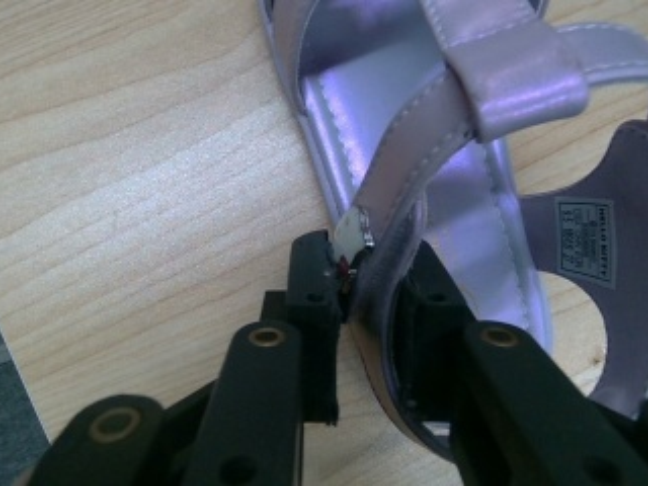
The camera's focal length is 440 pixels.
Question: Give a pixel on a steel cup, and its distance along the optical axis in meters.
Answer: I don't see the steel cup anywhere in the frame.

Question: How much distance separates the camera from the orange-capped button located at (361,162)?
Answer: This photo doesn't show any orange-capped button.

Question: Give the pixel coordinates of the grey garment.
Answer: There isn't a grey garment in this view.

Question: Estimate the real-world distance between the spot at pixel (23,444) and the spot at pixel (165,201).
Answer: The 3D distance between the spot at pixel (23,444) and the spot at pixel (165,201) comes to 0.928 m.

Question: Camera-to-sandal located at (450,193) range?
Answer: The scene depth at the sandal located at (450,193) is 0.107 m.

